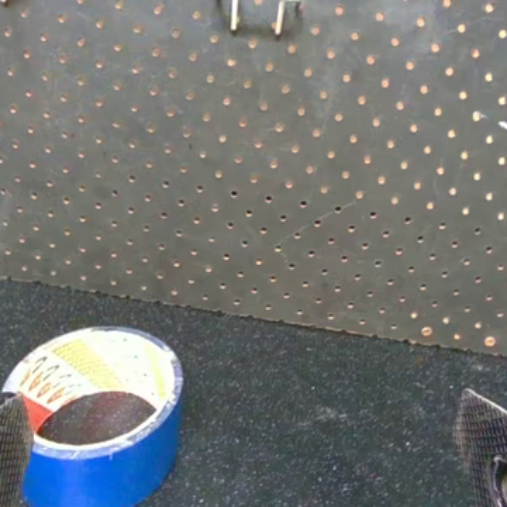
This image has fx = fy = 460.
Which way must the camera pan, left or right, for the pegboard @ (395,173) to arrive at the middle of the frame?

right

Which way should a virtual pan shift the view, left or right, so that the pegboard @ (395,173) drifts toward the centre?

right

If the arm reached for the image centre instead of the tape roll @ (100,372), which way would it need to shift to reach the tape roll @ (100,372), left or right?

left

